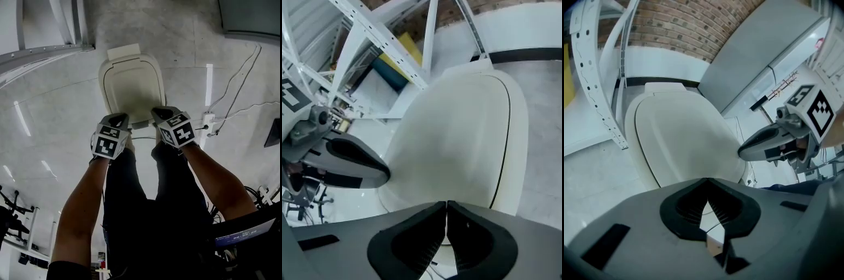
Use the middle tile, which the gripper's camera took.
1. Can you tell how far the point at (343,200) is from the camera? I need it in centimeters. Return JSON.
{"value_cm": 121.4}
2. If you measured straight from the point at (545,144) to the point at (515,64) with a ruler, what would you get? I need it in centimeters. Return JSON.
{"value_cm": 60.5}
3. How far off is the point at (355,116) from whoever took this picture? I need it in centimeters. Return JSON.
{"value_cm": 181.8}
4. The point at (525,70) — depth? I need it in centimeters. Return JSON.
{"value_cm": 52.6}
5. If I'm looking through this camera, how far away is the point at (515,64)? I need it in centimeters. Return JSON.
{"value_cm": 59.1}
